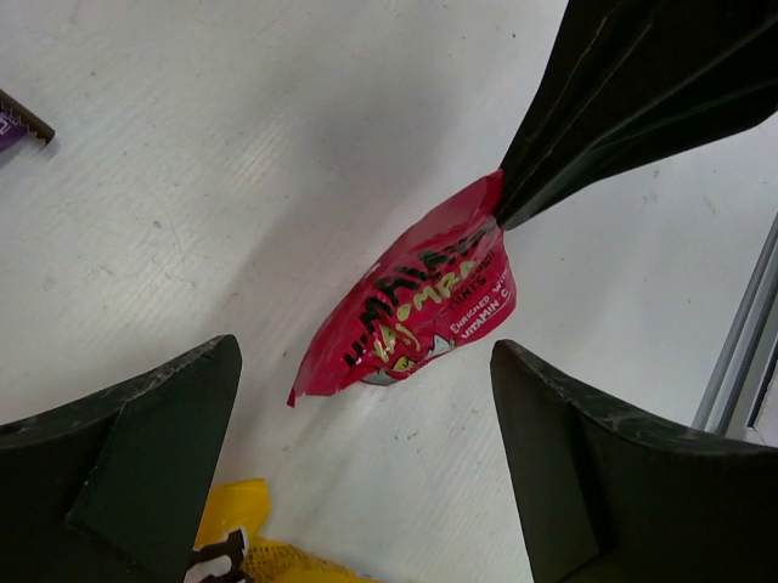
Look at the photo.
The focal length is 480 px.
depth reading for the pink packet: 16 cm
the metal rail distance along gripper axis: 8 cm
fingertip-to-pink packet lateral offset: right by 2 cm
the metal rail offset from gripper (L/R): right by 23 cm
